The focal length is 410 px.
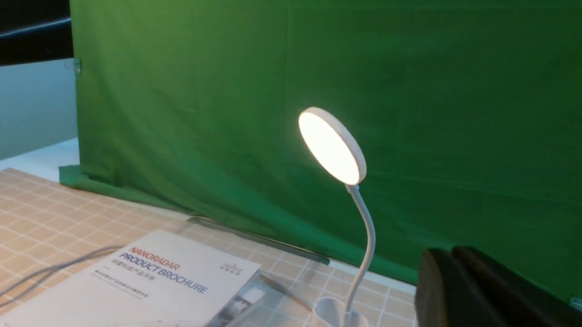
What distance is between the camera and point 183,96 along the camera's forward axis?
771 millimetres

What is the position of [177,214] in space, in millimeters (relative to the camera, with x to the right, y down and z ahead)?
(-216, 89, 784)

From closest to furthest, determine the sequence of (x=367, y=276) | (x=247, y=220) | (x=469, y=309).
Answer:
(x=469, y=309)
(x=367, y=276)
(x=247, y=220)

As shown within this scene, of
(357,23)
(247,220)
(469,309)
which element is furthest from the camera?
(247,220)

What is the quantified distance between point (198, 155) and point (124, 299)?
0.33m

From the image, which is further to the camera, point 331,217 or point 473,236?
point 331,217

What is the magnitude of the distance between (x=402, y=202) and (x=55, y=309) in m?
0.50

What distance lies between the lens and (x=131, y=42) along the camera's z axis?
2.586 ft

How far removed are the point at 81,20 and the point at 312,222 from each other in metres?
0.60

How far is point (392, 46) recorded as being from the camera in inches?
23.65

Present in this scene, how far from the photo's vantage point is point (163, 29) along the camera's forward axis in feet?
2.46

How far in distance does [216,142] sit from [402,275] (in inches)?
15.98

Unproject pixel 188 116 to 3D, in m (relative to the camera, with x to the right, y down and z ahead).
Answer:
(-0.193, -0.097, 0.779)

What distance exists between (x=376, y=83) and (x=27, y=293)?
562 mm

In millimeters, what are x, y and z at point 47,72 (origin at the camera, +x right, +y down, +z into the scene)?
(-699, -274, 1188)

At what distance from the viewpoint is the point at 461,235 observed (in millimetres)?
637

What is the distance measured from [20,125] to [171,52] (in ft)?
2.14

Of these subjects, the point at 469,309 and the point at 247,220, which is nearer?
the point at 469,309

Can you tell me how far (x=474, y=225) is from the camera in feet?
2.05

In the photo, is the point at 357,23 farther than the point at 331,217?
No

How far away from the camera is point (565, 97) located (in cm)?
53.4

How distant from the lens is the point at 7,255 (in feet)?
1.98

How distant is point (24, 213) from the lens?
713 millimetres
